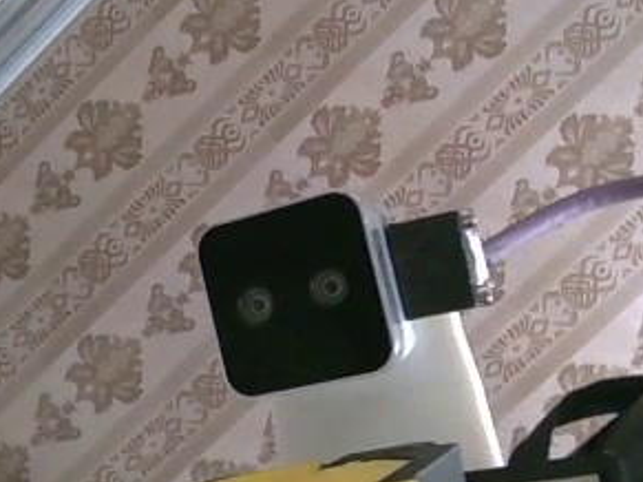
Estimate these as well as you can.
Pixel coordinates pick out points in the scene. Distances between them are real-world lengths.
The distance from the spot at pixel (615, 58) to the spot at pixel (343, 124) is 8.5 inches.
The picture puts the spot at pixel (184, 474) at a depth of 27.6 inches.
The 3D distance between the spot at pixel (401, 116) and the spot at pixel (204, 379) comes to 10.5 inches.
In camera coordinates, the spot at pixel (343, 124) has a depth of 27.6 inches.
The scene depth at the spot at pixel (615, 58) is 27.4 inches.
